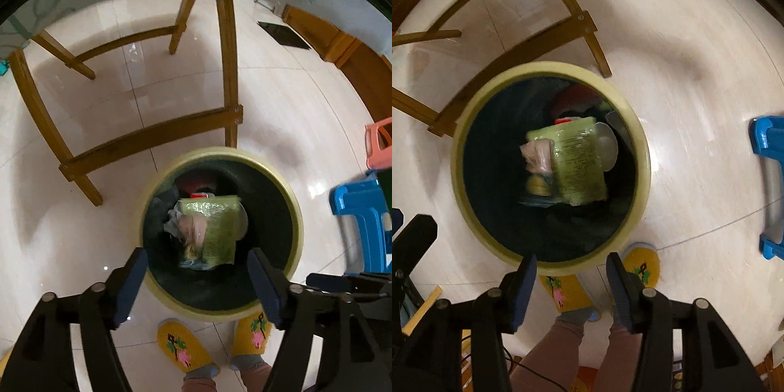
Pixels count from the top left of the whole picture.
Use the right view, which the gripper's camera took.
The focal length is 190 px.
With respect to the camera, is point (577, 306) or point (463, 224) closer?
point (577, 306)

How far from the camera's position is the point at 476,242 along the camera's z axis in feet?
1.765

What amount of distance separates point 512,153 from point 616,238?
239 millimetres

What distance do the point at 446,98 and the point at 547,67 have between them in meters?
0.572

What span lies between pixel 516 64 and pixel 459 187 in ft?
0.749

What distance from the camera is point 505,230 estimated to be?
0.247 m

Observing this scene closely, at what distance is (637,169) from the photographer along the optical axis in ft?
0.513

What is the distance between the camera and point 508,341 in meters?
0.685

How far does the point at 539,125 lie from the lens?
314 millimetres

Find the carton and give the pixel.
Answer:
[538,157]

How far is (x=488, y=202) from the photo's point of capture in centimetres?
24.8

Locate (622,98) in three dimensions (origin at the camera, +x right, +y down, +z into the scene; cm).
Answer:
(3.1, -8.4, 14.3)

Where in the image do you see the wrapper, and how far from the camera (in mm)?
[581, 163], 306 mm

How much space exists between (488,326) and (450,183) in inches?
24.79

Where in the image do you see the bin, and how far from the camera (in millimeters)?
(643,169), 153 millimeters

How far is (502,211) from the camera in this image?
266 mm

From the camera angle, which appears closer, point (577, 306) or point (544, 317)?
point (577, 306)

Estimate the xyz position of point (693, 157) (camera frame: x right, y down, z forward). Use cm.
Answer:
(23.5, -8.8, 36.0)

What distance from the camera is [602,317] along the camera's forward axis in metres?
0.512

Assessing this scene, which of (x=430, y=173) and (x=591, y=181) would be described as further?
(x=430, y=173)
